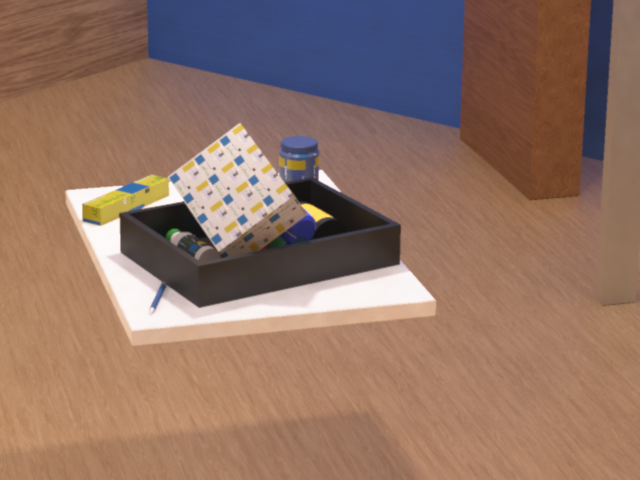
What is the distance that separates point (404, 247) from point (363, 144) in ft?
3.06

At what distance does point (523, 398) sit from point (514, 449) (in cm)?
26.4

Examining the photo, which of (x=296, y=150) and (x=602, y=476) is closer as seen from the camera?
(x=296, y=150)

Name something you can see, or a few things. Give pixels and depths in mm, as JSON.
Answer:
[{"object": "bottle", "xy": [192, 245], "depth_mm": 3428}]

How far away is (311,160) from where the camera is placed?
3.71 meters

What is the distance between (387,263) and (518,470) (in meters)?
0.90

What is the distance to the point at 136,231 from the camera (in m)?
3.44

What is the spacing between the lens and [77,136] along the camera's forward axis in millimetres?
6342

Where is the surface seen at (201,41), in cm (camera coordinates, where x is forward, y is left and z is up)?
(706.0, 42.5, 71.2)

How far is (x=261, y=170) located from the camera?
11.019 feet

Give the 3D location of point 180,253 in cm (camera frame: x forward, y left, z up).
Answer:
(330.1, 23.4, -2.3)

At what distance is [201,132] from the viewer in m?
6.39

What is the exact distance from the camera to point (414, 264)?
529.8 cm

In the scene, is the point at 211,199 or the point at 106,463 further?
the point at 106,463

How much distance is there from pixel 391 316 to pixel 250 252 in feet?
0.85

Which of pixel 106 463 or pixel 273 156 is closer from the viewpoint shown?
pixel 106 463

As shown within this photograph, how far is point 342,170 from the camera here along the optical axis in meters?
6.04

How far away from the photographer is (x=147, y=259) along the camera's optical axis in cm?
341.7
